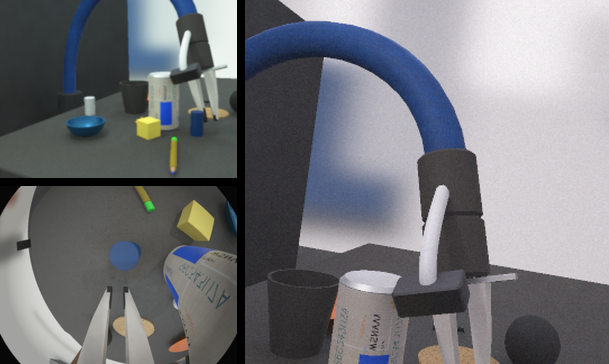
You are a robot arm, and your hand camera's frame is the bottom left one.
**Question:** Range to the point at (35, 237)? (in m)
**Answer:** 0.18 meters

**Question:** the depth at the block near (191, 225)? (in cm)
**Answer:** 5 centimeters

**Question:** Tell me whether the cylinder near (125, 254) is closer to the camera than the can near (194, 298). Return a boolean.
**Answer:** False

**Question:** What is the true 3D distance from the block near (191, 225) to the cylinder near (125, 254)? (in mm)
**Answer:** 78 millimeters

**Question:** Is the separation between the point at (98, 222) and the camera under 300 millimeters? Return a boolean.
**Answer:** True

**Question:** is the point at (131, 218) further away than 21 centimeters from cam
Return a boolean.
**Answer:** False

